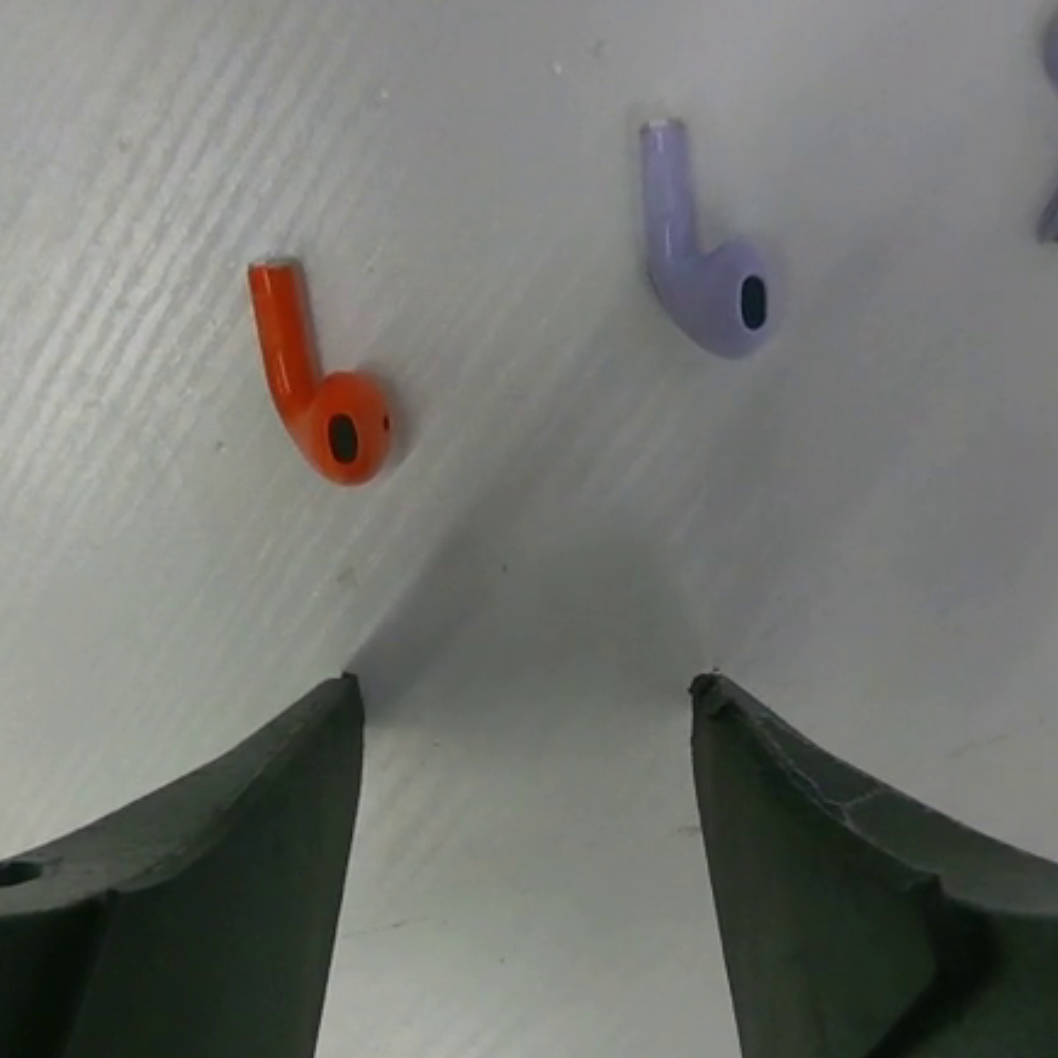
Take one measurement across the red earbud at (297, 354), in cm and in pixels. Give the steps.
True span ~ 3.1 cm
Edge pixels: (248, 281), (377, 473)
Span in pixels = sqrt((377 - 248)**2 + (473 - 281)**2) = 231 px
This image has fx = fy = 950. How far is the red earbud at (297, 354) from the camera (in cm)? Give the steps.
Distance from the camera = focal length * true span / span in pixels = 950 * 3.1 / 231 = 12.7 cm
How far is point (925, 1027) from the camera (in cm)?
6.2
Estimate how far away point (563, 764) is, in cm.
15.6
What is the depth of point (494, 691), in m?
0.15
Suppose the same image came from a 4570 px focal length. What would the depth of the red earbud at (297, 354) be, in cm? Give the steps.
Distance from the camera = focal length * true span / span in pixels = 4570 * 3.1 / 231 = 61.3 cm
